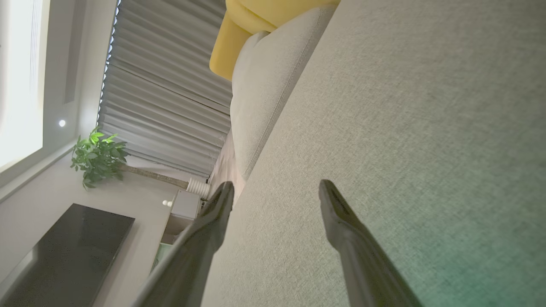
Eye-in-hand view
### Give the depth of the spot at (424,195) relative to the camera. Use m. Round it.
0.12 meters

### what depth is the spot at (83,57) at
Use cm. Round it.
284 centimeters

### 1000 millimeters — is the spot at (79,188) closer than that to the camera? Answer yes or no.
no

